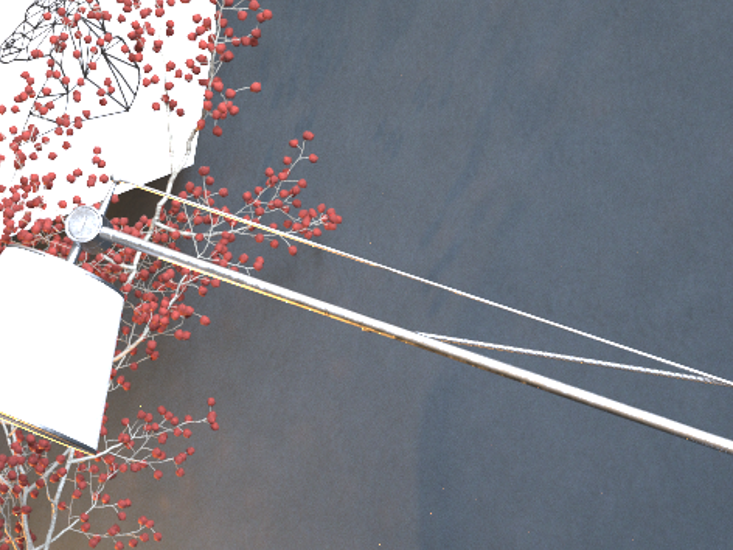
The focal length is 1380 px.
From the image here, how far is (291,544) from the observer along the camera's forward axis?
1.35 meters

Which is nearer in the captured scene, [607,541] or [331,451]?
[607,541]

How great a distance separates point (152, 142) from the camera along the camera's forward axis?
4.77 ft

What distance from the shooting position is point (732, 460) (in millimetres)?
1057

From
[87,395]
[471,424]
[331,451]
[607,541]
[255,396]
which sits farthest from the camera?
[255,396]

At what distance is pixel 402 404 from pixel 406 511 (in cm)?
10

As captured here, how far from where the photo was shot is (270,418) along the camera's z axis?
140 cm

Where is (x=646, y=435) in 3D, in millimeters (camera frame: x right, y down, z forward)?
(223, 128, 1111)

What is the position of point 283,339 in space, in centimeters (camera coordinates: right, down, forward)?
(-9, 7, 142)

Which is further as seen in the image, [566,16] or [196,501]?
[196,501]

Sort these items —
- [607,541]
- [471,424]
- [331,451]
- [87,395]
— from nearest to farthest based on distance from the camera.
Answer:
1. [87,395]
2. [607,541]
3. [471,424]
4. [331,451]

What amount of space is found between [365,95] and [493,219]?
0.23 metres

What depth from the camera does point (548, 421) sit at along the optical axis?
46.2 inches

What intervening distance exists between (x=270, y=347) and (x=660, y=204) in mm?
460

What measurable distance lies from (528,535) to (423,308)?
0.80ft

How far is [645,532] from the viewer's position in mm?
1092

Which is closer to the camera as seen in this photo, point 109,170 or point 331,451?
point 331,451

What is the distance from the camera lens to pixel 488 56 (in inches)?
51.7

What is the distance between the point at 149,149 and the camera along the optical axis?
4.76 ft

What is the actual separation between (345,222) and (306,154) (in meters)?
0.11

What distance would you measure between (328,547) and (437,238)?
312 mm

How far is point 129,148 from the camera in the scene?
1.48 metres

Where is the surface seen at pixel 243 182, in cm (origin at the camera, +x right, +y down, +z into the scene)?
(-14, -10, 152)
